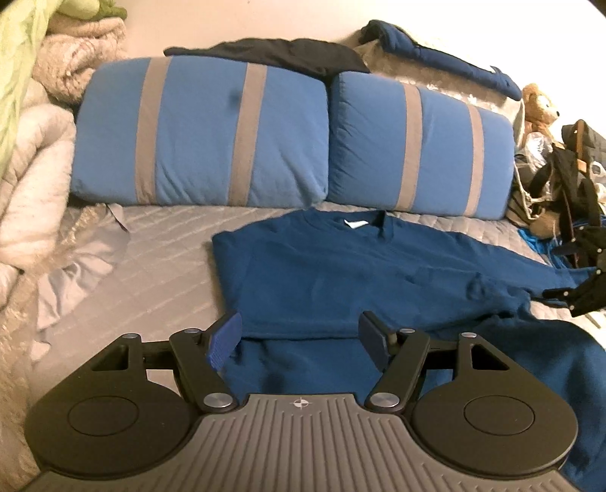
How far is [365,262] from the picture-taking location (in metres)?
0.440

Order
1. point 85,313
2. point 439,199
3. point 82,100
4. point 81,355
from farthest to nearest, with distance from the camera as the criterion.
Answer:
point 439,199, point 82,100, point 85,313, point 81,355

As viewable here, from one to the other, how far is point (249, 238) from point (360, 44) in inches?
30.36

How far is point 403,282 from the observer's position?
1.343ft

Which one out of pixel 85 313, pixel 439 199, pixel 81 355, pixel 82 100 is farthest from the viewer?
pixel 439 199

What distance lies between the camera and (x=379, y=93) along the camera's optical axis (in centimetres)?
56.1

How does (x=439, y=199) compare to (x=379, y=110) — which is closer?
(x=379, y=110)

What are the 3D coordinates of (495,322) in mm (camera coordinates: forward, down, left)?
(328, 100, -282)

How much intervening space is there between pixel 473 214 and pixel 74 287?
0.915 meters

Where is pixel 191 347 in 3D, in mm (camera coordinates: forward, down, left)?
(84, 31, 36)

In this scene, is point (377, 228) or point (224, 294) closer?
point (224, 294)

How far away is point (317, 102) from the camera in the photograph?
1.863 ft

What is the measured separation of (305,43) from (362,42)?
241 mm

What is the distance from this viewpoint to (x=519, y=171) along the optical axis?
66.7 cm

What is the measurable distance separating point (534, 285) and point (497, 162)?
0.394 metres

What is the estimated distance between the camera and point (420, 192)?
2.090ft

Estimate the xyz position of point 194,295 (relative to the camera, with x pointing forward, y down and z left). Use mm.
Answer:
(368, 57, 146)

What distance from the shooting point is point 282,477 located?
0.038 m

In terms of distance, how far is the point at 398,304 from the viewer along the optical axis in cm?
36.9

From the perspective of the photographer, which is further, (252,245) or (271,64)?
(271,64)

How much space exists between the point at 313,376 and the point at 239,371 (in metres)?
0.076

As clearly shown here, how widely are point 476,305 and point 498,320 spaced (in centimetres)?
4.4

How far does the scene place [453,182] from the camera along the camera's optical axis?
2.088 feet
